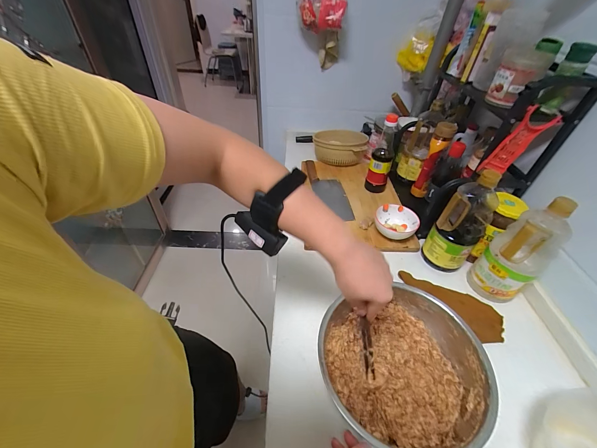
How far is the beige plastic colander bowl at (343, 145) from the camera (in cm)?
101.0
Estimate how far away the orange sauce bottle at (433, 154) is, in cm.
79.7
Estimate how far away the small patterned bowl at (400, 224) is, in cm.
72.7
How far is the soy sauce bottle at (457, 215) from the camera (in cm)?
60.9
